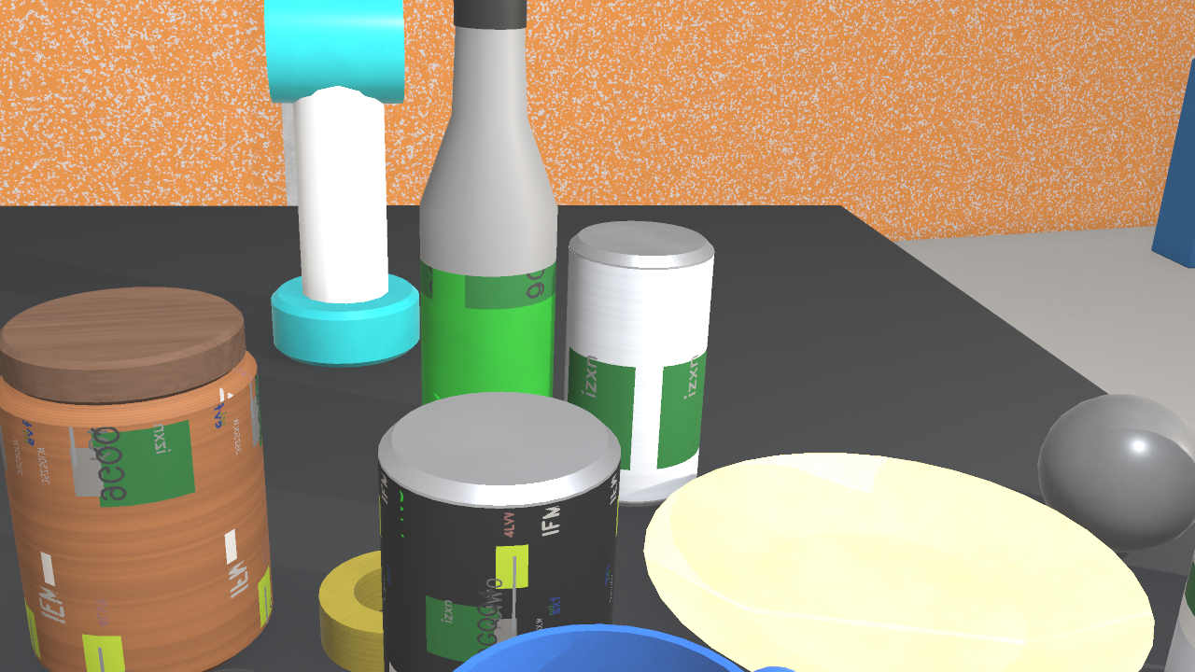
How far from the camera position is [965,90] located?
3371 millimetres

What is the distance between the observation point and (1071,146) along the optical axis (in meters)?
3.559

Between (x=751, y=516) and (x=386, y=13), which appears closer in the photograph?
(x=751, y=516)

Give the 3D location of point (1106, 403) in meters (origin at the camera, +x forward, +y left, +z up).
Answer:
(0.505, -0.222, -0.030)

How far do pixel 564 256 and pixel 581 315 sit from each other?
40.5cm

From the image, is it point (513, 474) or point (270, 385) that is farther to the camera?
point (270, 385)

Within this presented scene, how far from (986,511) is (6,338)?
0.399m

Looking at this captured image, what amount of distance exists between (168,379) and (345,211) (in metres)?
0.310

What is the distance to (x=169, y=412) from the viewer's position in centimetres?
37.0

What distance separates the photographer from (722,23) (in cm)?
306.3

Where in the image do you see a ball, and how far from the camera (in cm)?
(1121, 470), 48.4 cm

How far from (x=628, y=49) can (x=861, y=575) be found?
2659mm

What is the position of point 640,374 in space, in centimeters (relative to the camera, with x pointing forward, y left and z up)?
(51.3, -1.9, -1.7)

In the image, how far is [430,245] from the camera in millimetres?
491

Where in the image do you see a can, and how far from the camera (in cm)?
[640,346], 50.8 cm

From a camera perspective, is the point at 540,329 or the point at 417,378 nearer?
the point at 540,329

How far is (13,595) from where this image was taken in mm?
455

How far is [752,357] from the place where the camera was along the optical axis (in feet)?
2.387

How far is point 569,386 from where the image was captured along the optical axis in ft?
1.760
